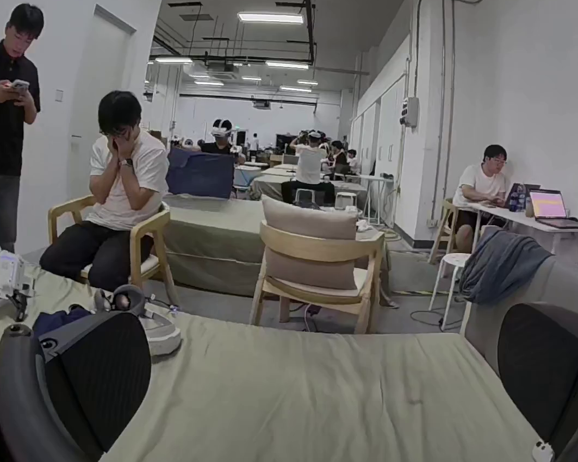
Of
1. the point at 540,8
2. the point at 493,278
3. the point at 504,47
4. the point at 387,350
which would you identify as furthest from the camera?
the point at 504,47

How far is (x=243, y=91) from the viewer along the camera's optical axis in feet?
23.713

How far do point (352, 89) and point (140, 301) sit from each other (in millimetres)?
7399

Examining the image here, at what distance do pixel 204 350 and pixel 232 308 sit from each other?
1.168 metres

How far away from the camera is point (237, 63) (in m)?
7.035

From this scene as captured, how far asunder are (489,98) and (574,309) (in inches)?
126.04

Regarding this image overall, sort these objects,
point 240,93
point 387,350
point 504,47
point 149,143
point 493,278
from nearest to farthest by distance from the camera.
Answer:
1. point 493,278
2. point 387,350
3. point 149,143
4. point 504,47
5. point 240,93

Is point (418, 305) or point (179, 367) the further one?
point (418, 305)

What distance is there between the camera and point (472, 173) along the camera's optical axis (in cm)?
258.3

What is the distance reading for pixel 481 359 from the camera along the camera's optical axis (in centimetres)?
78.6

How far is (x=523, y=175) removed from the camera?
2197 mm

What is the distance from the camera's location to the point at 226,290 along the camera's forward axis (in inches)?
84.36

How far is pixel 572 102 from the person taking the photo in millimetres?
1452

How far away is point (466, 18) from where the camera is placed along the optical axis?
270.6 cm

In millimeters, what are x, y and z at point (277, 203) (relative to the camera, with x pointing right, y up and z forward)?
(-50, 113, 1286)

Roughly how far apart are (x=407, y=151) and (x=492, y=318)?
11.610 feet

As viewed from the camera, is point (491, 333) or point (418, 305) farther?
point (418, 305)

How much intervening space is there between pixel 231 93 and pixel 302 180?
3990 millimetres

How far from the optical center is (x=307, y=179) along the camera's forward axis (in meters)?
4.845

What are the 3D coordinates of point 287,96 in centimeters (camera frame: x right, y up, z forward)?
(-6.8, 330.1, 714.4)

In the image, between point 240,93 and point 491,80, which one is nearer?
point 491,80

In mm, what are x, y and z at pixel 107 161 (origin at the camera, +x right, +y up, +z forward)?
(-892, 289, 1334)

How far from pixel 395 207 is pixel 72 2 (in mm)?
4644
